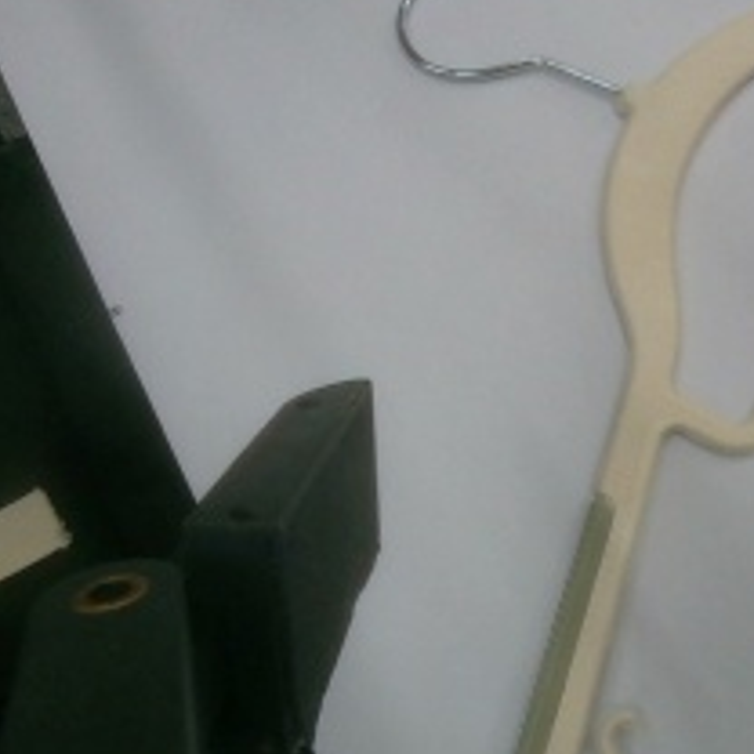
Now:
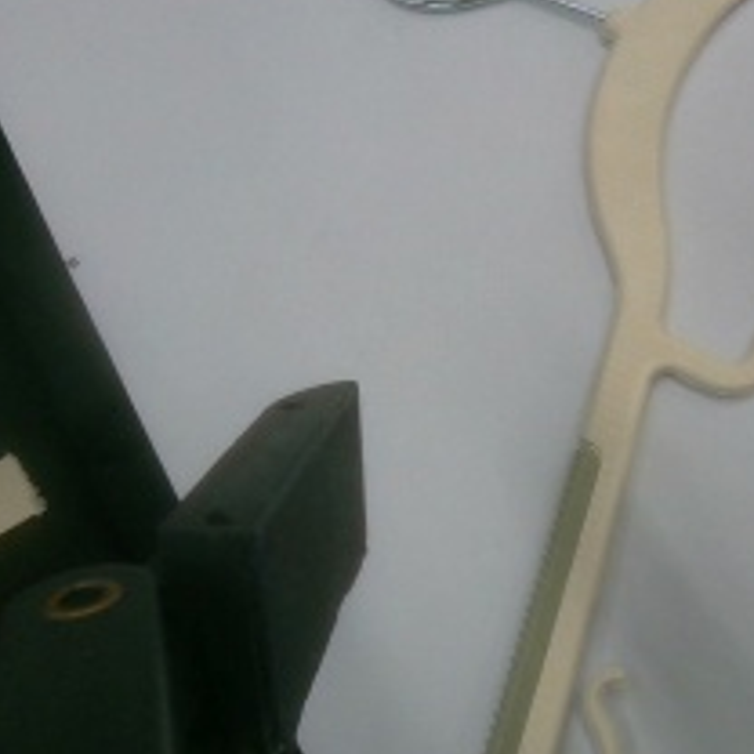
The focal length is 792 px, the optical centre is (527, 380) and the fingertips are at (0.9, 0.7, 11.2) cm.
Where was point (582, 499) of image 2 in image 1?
[597, 549]
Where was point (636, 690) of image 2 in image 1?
[645, 730]
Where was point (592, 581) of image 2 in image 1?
[606, 628]
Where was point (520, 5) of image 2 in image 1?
[540, 77]
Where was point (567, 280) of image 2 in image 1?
[583, 341]
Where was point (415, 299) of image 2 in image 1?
[436, 351]
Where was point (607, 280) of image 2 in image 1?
[621, 342]
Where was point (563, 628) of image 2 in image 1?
[578, 672]
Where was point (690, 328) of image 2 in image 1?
[699, 389]
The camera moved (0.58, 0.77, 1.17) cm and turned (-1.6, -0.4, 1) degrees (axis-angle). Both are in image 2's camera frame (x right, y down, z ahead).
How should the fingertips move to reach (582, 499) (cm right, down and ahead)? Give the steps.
Same point in image 1: (597, 549)
Lens distortion: small
With the camera's turn undone = (597, 549) rotated by (1.6, 0.4, -1) degrees = (605, 525)
Parallax in y = 525 - 499 = 26 px
Pixels from centre = 525 - 380 = 145 px
Depth = (focal length × move down - pixels from centre × move ahead) / parallax = (792 × 0.77 - 145 × 1.17) / 26 = (609.84 - 169.65) / 26 = 440.19 / 26 = 16.9 cm
Right of the camera = (x - centre x) × depth / focal length = (582 - 527) × 16.9 / 792 = 1.2 cm
Down from the camera = (y - centre y) × depth / focal length = (499 - 380) × 16.9 / 792 = 2.5 cm
From the fingertips = (right, down, depth) - fingertips = (1.2, 2.5, 16.9) - (0.9, 0.7, 11.2) = (0.3, 1.8, 5.7) cm
Is that point where the fingertips would close? no
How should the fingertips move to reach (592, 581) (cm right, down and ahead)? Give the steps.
Same point in image 1: (606, 628)
Lens distortion: small
With the camera's turn undone = (606, 628) rotated by (1.6, 0.4, -1) degrees = (615, 603)
Parallax in x = 615 - 592 = 23 px
Pixels from centre = 615 - 527 = 88 px
Depth = (focal length × move right - pixels from centre × move ahead) / parallax = (792 × 0.58 - 88 × 1.17) / 23 = (459.36 - 102.96) / 23 = 356.4 / 23 = 15.5 cm
Right of the camera = (x - centre x) × depth / focal length = (592 - 527) × 15.5 / 792 = 1.3 cm
Down from the camera = (y - centre y) × depth / focal length = (581 - 380) × 15.5 / 792 = 3.9 cm
From the fingertips = (right, down, depth) - fingertips = (1.3, 3.9, 15.5) - (0.9, 0.7, 11.2) = (0.4, 3.2, 4.3) cm
Is that point where the fingertips would close? no
